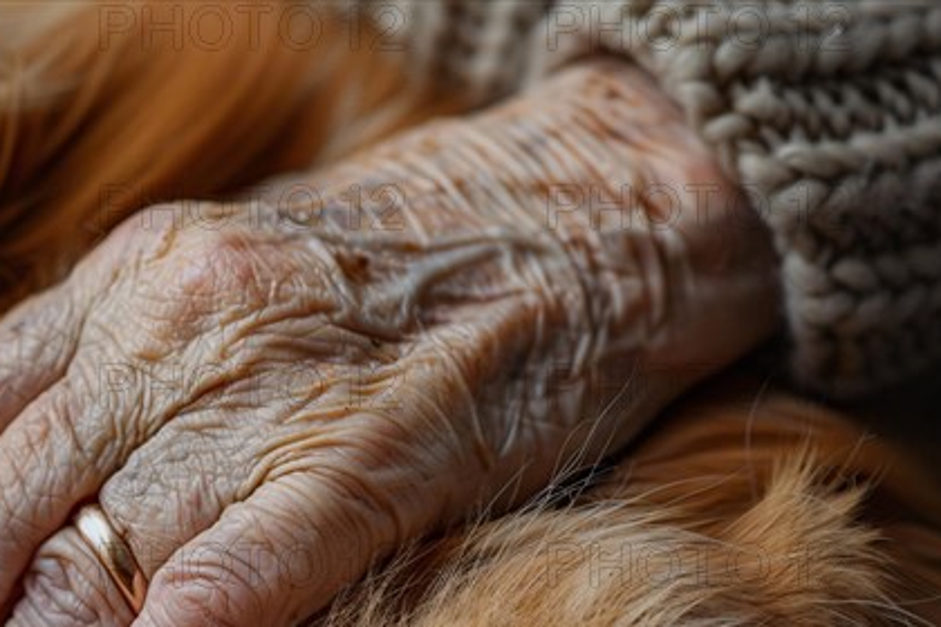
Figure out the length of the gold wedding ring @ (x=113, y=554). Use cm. 1.9 cm
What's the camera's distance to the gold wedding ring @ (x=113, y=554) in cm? 34.9 cm
